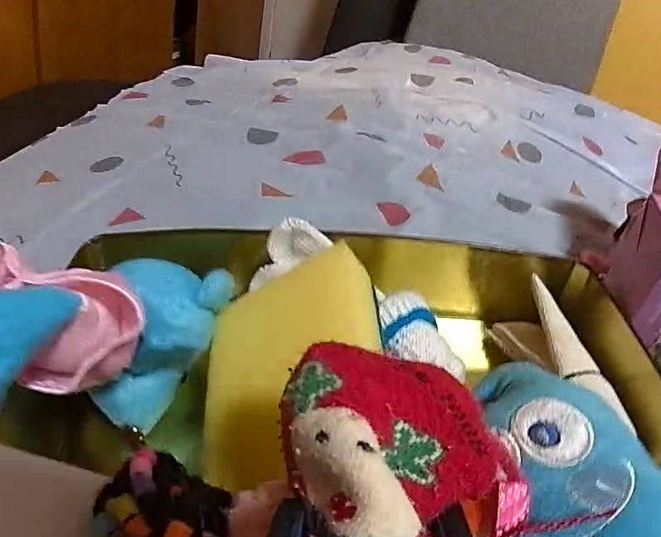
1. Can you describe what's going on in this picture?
A shiny gold container holding soft toys and a yellow block sits on a table with a patterned cover. Among the toys are blue plush ones and a red knitted-looking doll with green patches. Wooden furniture and a grey surface are visible in the background.
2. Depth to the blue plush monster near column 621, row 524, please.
about 11.6 centimeters
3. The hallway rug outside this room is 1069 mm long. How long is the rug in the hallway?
The hallway rug is 1069 mm long.
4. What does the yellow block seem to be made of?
Sponge or foam
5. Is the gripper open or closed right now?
I can't tell, because the gripper's jaws aren't clearly visible in this photo.
